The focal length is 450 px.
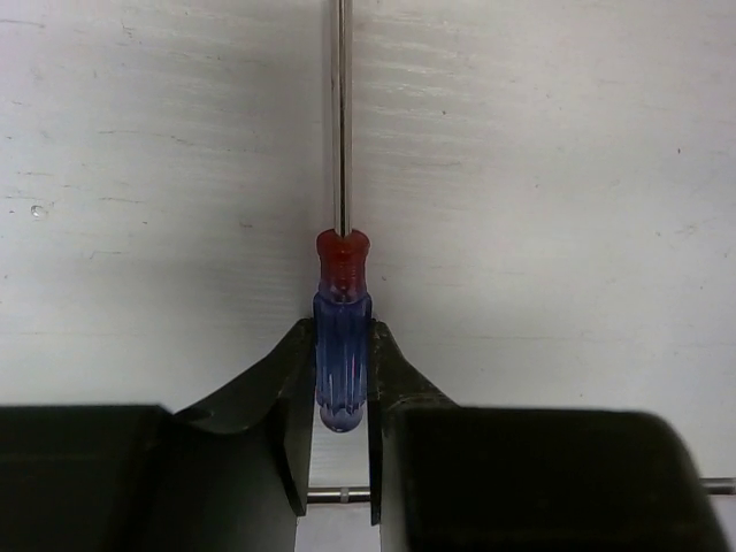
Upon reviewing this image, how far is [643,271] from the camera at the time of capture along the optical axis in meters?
0.150

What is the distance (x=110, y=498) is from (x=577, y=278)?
149 millimetres

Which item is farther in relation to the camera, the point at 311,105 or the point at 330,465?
the point at 330,465

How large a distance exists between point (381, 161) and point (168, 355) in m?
0.096

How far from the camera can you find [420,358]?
0.537ft

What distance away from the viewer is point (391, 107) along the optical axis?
0.113 metres

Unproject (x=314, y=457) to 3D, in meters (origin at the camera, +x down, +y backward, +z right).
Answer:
(0.075, -0.191, -0.019)

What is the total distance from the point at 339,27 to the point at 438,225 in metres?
0.059

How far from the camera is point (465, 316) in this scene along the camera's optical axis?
15.4 cm

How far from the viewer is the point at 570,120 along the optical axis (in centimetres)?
11.9

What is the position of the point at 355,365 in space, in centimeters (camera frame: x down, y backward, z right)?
(2.7, -14.3, -0.1)

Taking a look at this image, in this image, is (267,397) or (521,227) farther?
(521,227)

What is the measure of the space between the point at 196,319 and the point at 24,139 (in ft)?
0.215

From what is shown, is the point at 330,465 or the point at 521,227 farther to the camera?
the point at 330,465

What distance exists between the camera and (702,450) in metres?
0.217

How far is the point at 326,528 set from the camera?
8.60 inches

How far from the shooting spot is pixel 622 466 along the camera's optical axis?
31mm

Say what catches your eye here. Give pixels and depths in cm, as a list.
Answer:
- purple-handled screwdriver (343, 346): 13.9 cm
